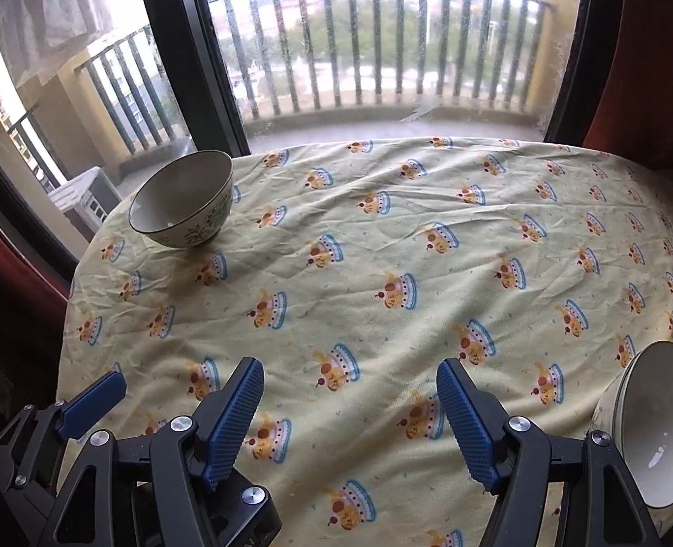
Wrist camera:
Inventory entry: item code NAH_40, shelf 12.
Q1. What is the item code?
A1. NAH_40

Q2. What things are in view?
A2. There are bowls on a patterned cloth, black and blue gripper fingers, dark red curtains, and a window with a railing outside.

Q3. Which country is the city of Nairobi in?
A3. Nairobi is in Kenya.

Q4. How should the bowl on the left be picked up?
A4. Grip it gently by the rim and lift it slowly, since it may be breakable.

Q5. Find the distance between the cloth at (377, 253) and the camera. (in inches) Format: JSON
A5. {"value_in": 11.4}

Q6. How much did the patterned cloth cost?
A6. The photo can't tell me what the cloth cost.

